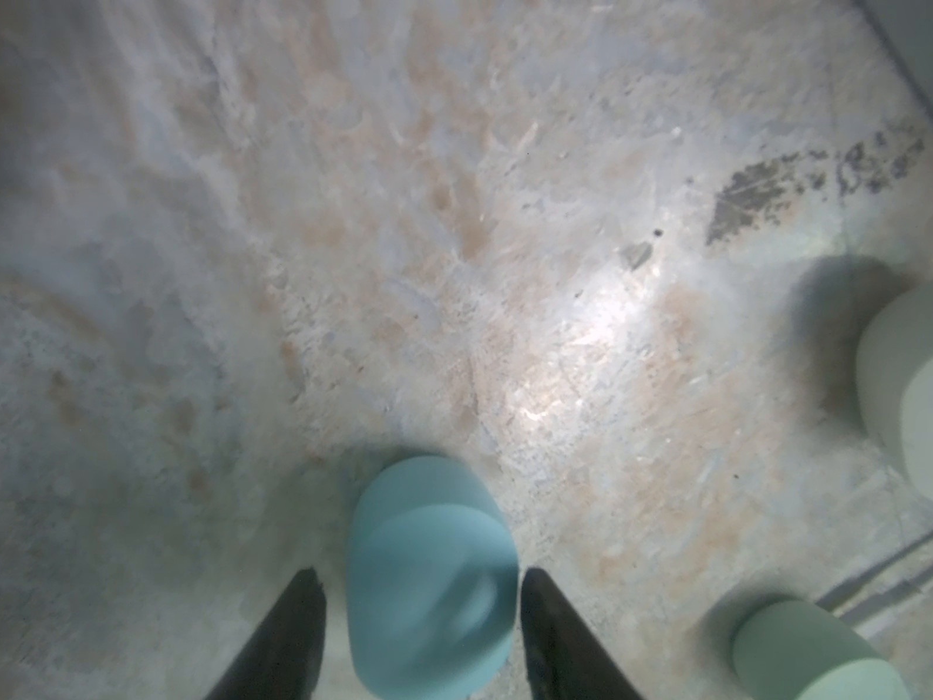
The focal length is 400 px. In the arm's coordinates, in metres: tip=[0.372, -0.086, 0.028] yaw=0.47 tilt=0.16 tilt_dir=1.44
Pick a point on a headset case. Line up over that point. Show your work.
Headset case: at (431, 579)
Where the gripper would land: (419, 583)
Offset right in the image ≈ 0.002 m
Offset up in the image ≈ 0.011 m
Image right, in the arm's axes = (cos(yaw), sin(yaw)) = (cos(0.47), sin(0.47)) = (0.892, 0.453)
Image up, in the arm's axes = (-sin(yaw), cos(yaw)) = (-0.453, 0.892)
Move = offset right * image right + offset up * image up = 0.002 * (0.892, 0.453) + 0.011 * (-0.453, 0.892) = (-0.003, 0.011) m
Goal = tip + move = (0.372, -0.086) + (-0.003, 0.011) = (0.369, -0.075) m
Length of the move = sqrt((-0.003)^2 + 0.011^2) = 0.011 m
Lined up to begin with (within 0.02 m)? 0.011 < 0.02, so yes
